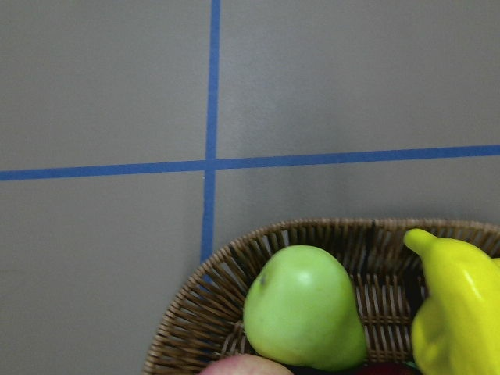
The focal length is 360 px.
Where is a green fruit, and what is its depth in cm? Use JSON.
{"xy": [301, 318], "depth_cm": 20.7}
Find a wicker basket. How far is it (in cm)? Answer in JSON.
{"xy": [200, 330], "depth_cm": 26.4}
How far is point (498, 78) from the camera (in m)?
0.340
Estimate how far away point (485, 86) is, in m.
0.338
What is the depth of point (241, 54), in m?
0.369
